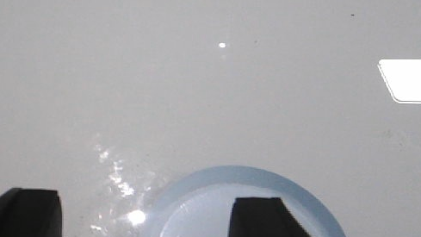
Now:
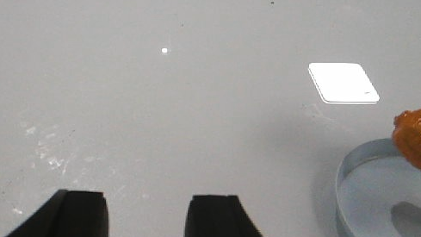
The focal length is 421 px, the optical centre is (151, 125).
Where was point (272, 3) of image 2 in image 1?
[351, 16]
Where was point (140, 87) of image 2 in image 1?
[212, 109]
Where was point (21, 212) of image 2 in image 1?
out of view
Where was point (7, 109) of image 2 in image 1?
[84, 132]
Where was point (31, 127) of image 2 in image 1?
[107, 151]
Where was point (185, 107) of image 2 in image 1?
[259, 132]
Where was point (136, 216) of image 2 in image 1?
out of view
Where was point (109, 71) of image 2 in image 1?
[181, 93]
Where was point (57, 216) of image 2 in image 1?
on the gripper
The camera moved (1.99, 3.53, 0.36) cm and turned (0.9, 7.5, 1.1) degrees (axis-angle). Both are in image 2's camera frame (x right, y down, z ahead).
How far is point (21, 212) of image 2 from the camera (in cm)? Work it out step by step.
Same point in image 1: out of view, so can't triangulate
Depth by eye ~ 38.9 cm
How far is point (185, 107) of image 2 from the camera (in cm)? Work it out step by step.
Same point in image 1: (259, 132)
Lens distortion: small
With the camera's turn undone = (259, 132) rotated by (-0.9, -7.5, -1.1) degrees = (202, 137)
Shift in y = 137 - 107 = 30 px
Pixels from centre = 137 - 125 = 12 px
Depth = (focal length * move down - pixels from centre * move ahead) / shift = (421 * 3.53 - 12 * 0.36) / 30 = (1486.13 - 4.32) / 30 = 1481.81 / 30 = 49.4 cm
